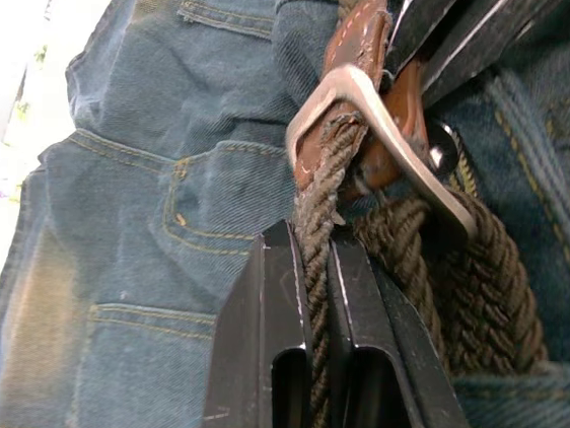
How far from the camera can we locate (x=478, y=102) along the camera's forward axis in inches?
3.57

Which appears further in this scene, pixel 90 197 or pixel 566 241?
pixel 90 197

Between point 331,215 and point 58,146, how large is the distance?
25.8 cm

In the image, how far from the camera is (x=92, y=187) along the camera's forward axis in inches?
9.79

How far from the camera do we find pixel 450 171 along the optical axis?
9.4 centimetres

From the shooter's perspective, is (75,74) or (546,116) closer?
(546,116)

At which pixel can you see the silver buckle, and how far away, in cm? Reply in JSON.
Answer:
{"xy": [393, 138], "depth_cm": 7.6}

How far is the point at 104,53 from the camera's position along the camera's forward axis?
13.90 inches

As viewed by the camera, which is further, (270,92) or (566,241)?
(270,92)

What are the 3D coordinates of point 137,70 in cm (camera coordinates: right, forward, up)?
(-9.3, 24.3, 9.0)

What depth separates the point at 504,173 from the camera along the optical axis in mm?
88

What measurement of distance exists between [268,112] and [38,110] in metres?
0.43

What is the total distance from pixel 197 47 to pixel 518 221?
188 mm

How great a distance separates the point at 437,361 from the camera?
0.202 ft

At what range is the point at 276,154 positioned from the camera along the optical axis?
152 millimetres

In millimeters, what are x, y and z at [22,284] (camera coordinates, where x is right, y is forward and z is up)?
(-213, 312, -57)

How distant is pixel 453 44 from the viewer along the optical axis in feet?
0.26

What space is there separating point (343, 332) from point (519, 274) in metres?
0.04
